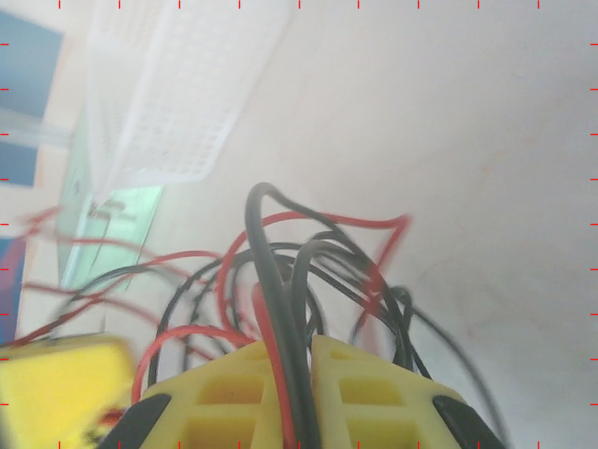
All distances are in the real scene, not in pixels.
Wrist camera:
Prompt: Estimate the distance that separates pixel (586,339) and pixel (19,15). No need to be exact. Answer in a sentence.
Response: The actual distance between pixel (586,339) and pixel (19,15) is close to 768 millimetres.

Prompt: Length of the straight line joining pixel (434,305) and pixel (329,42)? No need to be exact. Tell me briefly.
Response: Going straight from pixel (434,305) to pixel (329,42) covers 199 millimetres.

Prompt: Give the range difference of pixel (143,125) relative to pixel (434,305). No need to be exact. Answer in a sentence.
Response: In this image, pixel (143,125) is behind pixel (434,305) by roughly 104 millimetres.

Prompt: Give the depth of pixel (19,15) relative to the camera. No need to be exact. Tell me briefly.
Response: Pixel (19,15) appears at a camera distance of 557 millimetres.

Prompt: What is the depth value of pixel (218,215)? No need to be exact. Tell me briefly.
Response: The photo places pixel (218,215) at a depth of 369 millimetres.

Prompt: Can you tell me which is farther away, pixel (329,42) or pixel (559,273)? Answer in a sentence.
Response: Ranking pixel (329,42) and pixel (559,273) by depth, the farther comes out as pixel (329,42).

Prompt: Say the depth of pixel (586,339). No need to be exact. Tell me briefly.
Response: The camera is separated from pixel (586,339) by 133 millimetres.

